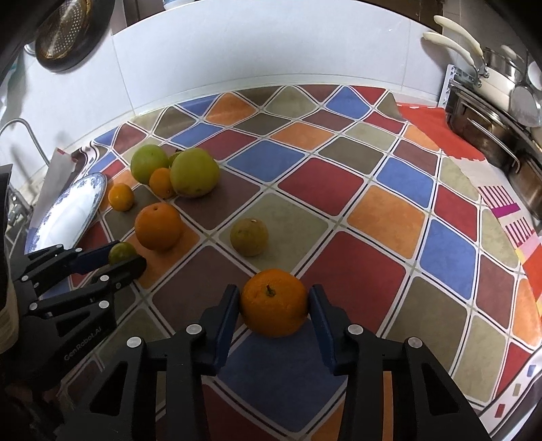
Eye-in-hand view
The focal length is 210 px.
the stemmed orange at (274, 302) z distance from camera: 100 mm
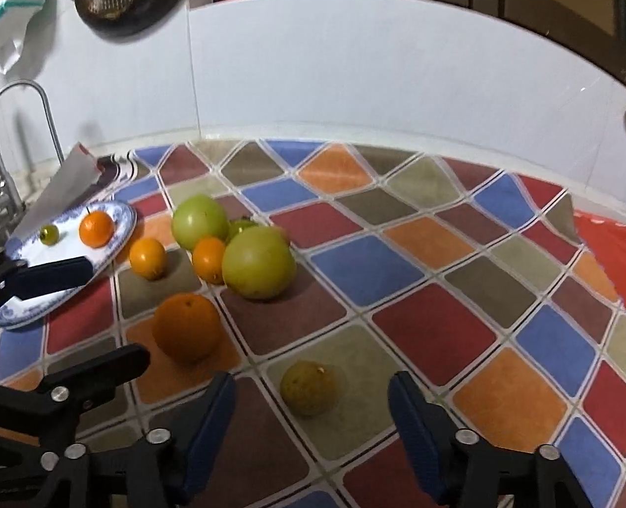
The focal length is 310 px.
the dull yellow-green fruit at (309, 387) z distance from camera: 134 mm
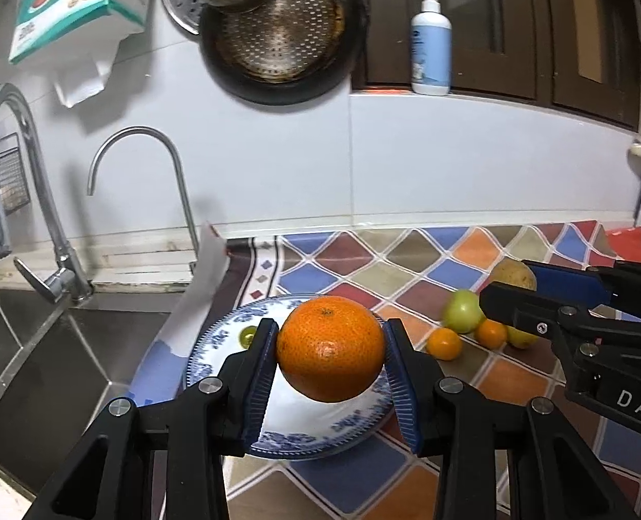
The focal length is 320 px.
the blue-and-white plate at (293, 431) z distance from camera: 234 mm
